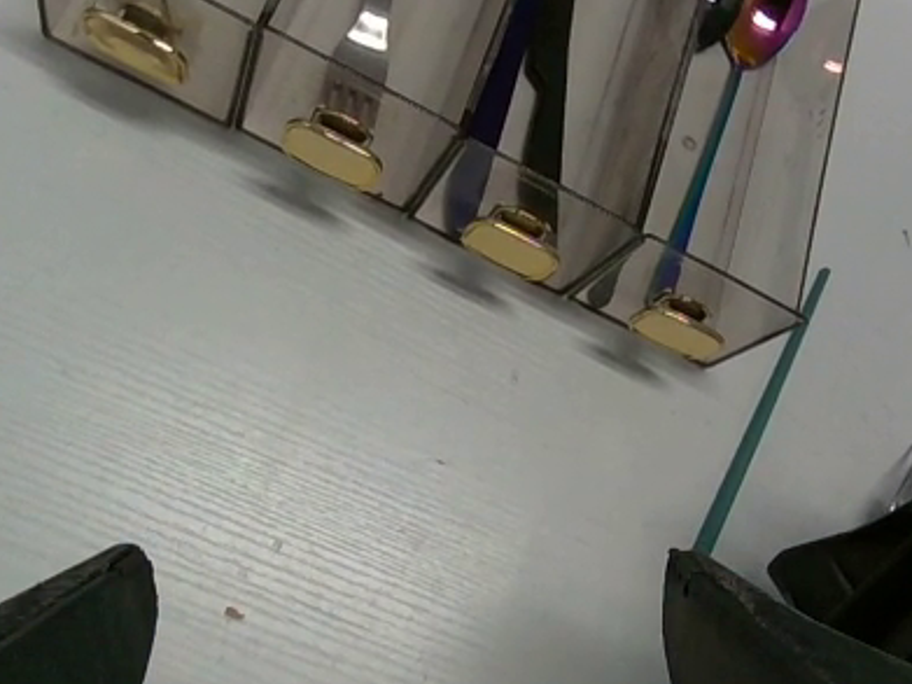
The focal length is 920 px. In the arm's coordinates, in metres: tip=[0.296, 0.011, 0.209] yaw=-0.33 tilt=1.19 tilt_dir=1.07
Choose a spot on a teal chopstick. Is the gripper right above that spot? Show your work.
Teal chopstick: at (752, 435)
Spot straight below the gripper: (214, 649)
Error right in the picture: about 0.239 m
Error up in the picture: about 0.104 m
Picture right, in the arm's axes = (cos(yaw), sin(yaw)) = (cos(-0.33), sin(-0.33)) = (0.946, -0.324)
Picture up, in the arm's axes = (-sin(yaw), cos(yaw)) = (0.324, 0.946)
Move = error right * picture right + error up * picture up = 0.239 * (0.946, -0.324) + 0.104 * (0.324, 0.946) = (0.260, 0.021) m
Goal = tip + move = (0.296, 0.011) + (0.260, 0.021) = (0.556, 0.032) m
Length of the move = sqrt(0.260^2 + 0.021^2) = 0.261 m
Lined up (within 0.02 m)? 0.261 >= 0.02, so no
